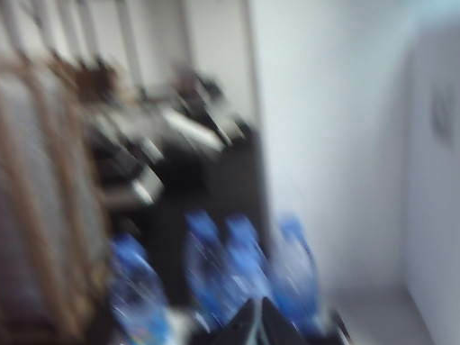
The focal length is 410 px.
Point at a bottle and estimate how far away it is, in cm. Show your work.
Pixel: (294, 271)
Edge pixels: (270, 276), (316, 273)
Size in the image = sqrt((316 - 270)^2 + (276 - 273)^2) = 46 px
True size: about 7.1 cm
Distance = focal length * true size / size in the image = 410 * 7.1 / 46 = 63.3 cm
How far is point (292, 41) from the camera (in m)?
0.542
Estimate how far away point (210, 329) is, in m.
0.627
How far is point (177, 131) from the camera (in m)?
3.316
